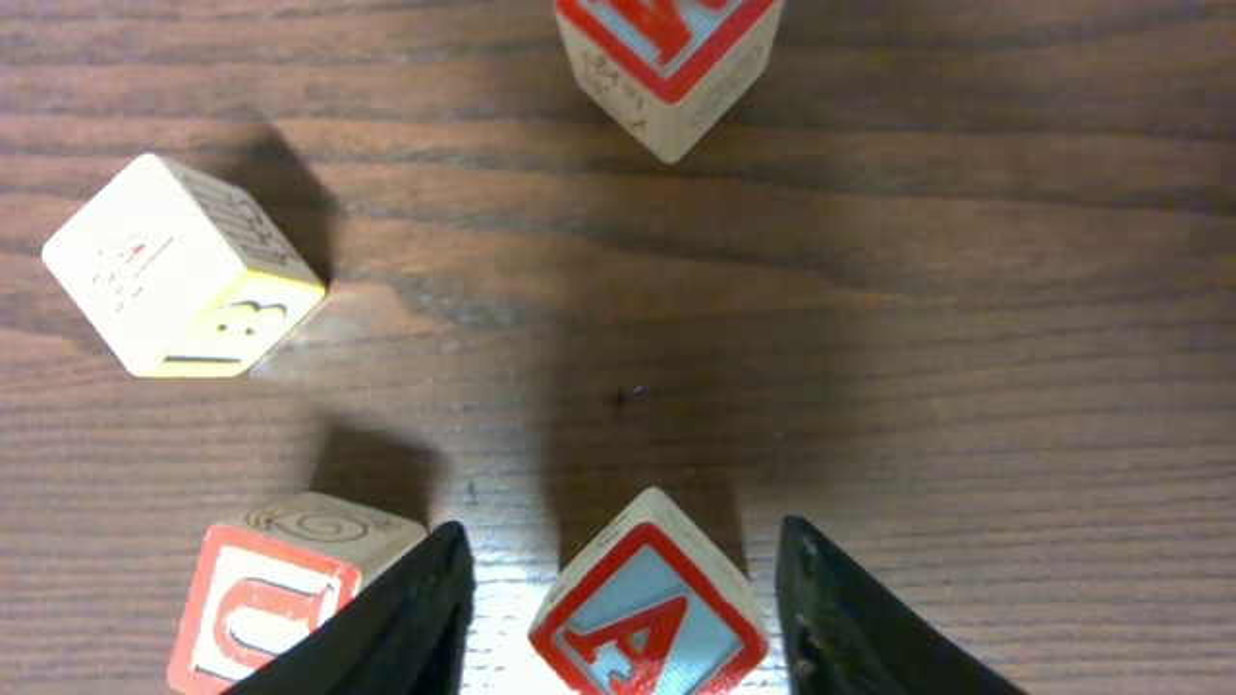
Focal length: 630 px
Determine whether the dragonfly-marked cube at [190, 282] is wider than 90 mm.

no

